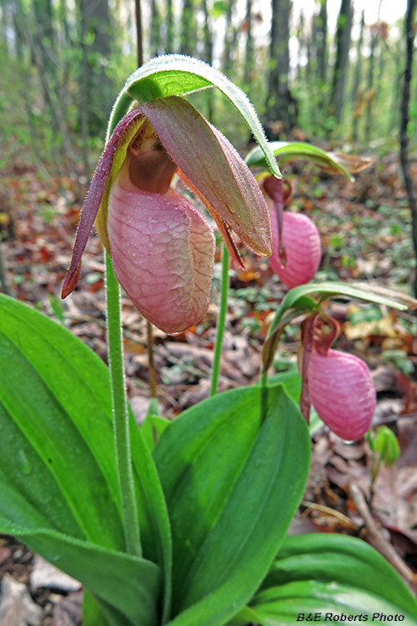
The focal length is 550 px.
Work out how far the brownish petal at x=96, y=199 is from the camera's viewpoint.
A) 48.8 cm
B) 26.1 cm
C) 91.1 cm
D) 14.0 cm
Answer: D) 14.0 cm
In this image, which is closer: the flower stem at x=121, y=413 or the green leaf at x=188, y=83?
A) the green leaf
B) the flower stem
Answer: A) the green leaf
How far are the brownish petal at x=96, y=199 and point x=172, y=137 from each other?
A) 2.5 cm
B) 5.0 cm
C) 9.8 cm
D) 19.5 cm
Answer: A) 2.5 cm
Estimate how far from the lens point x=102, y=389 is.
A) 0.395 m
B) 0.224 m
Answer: B) 0.224 m
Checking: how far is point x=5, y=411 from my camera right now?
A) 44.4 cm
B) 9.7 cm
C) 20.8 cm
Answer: C) 20.8 cm
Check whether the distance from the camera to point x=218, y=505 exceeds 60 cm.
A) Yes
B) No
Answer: B) No
